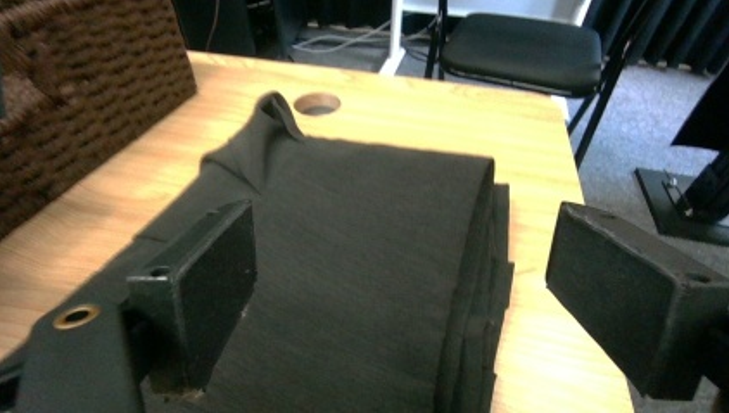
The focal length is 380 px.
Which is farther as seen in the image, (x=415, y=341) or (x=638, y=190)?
(x=638, y=190)

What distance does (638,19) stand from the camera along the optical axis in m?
0.756

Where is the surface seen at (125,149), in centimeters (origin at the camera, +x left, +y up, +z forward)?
(21.5, 5.1, 33.5)

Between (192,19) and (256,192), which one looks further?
(192,19)

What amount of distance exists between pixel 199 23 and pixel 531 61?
1.244m

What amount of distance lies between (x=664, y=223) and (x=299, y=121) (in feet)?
3.891

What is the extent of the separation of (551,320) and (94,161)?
362 mm

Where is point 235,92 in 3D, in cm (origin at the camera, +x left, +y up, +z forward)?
(14.2, 12.6, 41.2)

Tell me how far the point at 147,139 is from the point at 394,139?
23.0cm

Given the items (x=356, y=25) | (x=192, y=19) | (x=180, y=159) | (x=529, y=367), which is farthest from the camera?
(x=356, y=25)

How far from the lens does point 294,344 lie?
17.2cm

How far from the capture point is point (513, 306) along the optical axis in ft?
0.737

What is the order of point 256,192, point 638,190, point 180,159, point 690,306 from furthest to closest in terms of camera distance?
point 638,190 > point 180,159 > point 256,192 > point 690,306

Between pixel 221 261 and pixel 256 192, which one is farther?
pixel 256 192

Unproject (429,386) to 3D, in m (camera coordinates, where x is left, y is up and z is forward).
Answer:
(-0.028, -0.078, 0.162)

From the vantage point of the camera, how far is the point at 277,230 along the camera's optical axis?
21.3cm

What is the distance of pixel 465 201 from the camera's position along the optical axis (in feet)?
0.646

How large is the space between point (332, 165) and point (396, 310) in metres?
0.100

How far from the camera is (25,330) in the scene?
0.692ft

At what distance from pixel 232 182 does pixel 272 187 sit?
0.030 m

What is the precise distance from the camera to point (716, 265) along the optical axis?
1006mm

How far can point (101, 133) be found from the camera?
1.016ft

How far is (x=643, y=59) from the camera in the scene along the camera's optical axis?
1830 millimetres
